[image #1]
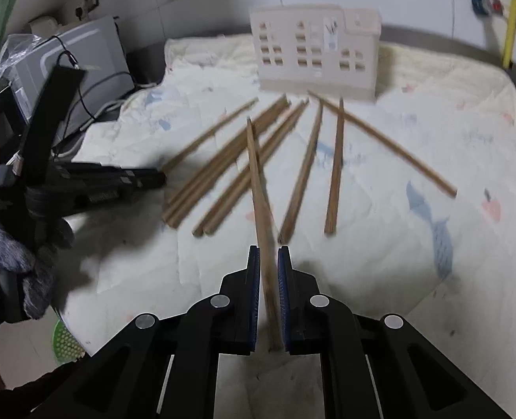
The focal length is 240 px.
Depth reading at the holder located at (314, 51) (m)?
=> I'd estimate 0.275m.
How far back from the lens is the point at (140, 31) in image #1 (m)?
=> Approximately 0.487m.
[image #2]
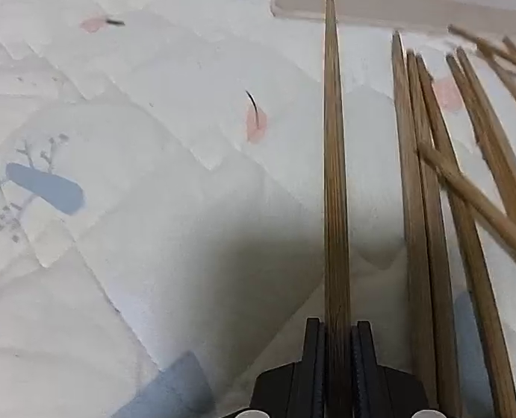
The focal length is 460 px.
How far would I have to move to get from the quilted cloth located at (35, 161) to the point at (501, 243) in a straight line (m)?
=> About 0.193m, straight-line.
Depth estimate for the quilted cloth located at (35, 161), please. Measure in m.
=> It's about 0.186m away.
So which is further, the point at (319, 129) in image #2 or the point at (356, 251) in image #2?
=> Farther: the point at (319, 129) in image #2
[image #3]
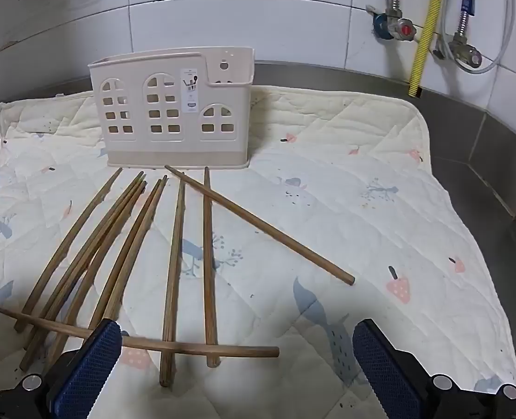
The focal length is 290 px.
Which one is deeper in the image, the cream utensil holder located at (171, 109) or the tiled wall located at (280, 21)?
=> I think the tiled wall.
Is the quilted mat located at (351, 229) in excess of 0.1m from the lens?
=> yes
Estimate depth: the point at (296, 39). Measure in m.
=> Around 0.372m.
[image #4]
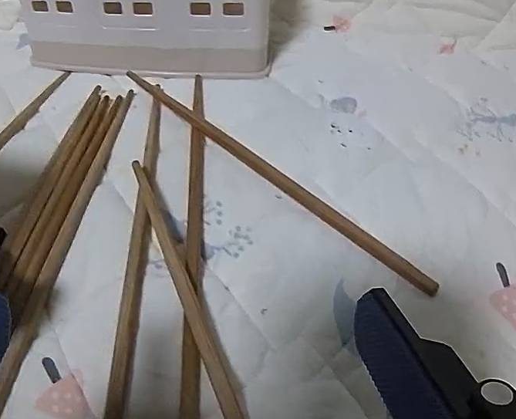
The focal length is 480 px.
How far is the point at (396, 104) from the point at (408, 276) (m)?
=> 0.142m
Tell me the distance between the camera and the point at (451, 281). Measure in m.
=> It's roughly 0.222m from the lens.
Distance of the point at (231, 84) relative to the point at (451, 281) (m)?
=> 0.197m
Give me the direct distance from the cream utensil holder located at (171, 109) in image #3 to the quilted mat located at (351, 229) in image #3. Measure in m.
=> 0.228m
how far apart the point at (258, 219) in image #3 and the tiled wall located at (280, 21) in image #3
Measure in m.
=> About 0.304m apart.
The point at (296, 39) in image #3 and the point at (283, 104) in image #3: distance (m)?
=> Approximately 0.107m.
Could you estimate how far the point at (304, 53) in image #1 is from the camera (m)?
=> The depth is 0.284m.
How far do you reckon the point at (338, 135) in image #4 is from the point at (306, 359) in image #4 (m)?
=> roughly 0.147m
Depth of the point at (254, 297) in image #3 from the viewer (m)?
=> 0.203m or so.
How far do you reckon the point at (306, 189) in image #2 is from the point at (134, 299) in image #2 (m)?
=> I get 0.074m.
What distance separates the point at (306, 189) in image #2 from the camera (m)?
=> Somewhere near 0.171m.
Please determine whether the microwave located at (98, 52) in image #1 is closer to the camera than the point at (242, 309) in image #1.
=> no
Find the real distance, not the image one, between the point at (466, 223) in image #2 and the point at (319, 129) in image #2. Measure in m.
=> That's roughly 0.074m.
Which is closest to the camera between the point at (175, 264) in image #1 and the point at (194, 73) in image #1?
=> That's the point at (175, 264) in image #1.
